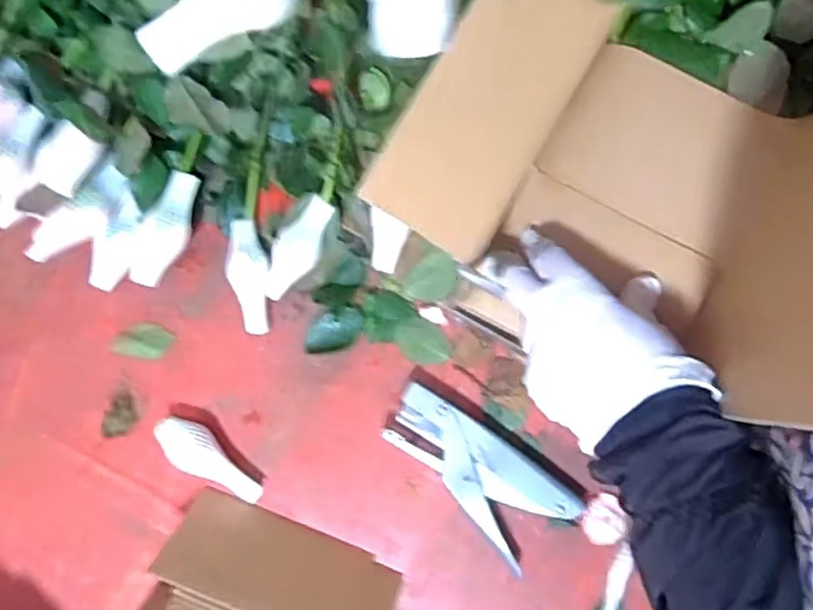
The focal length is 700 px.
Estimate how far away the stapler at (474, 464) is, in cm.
51.7
